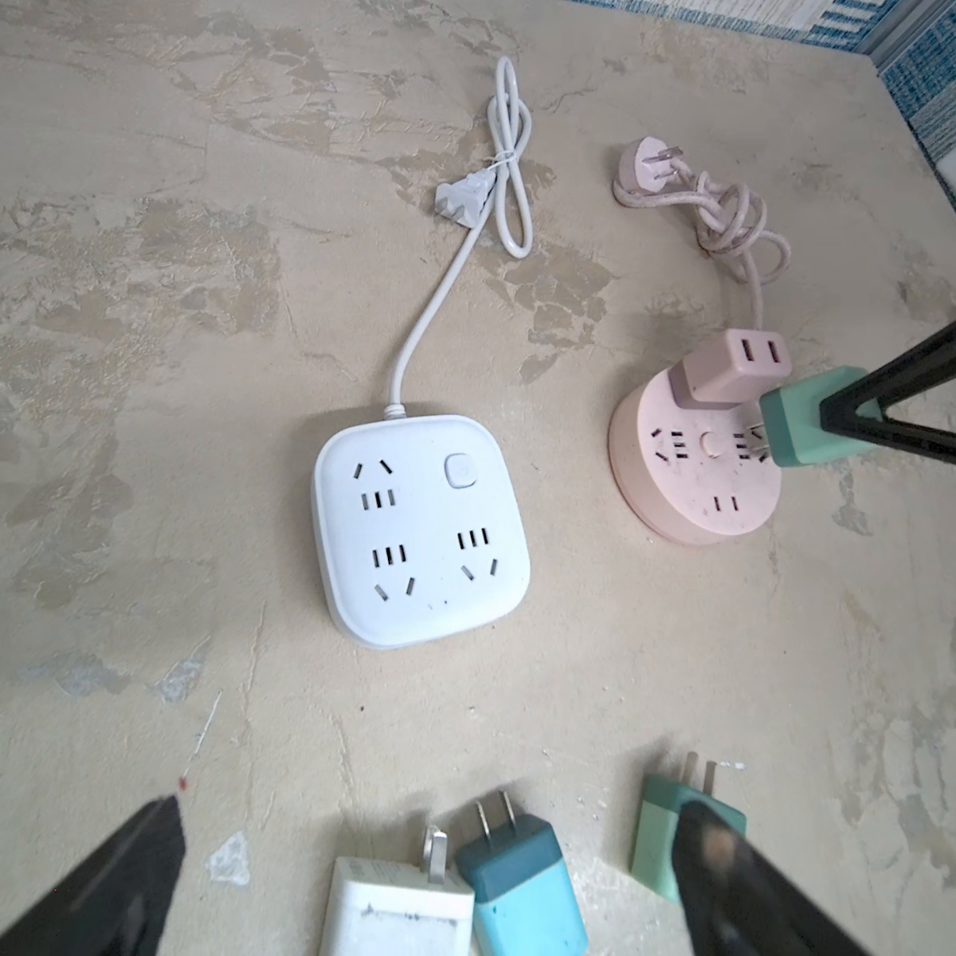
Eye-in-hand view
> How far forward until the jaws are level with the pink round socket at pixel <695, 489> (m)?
Close to 0.200 m.
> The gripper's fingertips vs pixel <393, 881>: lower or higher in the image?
In the image, the gripper's fingertips appear higher than pixel <393, 881>.
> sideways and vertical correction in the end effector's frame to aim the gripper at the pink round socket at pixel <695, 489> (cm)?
The alignment correction needed for the pink round socket at pixel <695, 489> in gripper coordinates is 15.5 cm to the right and 6.1 cm down.
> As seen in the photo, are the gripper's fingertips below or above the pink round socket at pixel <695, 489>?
The gripper's fingertips appear below the pink round socket at pixel <695, 489> in the photo.
